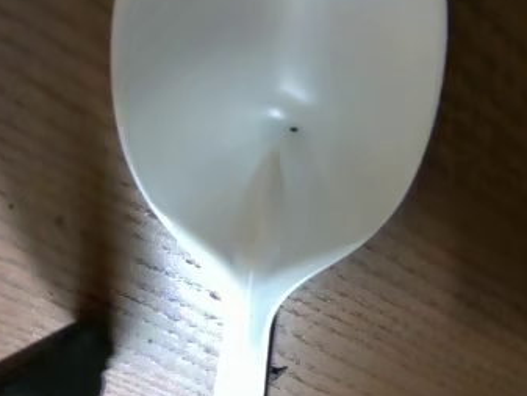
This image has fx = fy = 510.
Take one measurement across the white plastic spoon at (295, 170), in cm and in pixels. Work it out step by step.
True size ≈ 4.3 cm
Edges: (130, 170), (416, 170)
Apparent size = 416 - 130 = 286 px
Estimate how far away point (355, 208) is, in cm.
7.9
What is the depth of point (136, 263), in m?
0.088
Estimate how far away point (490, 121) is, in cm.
7.5
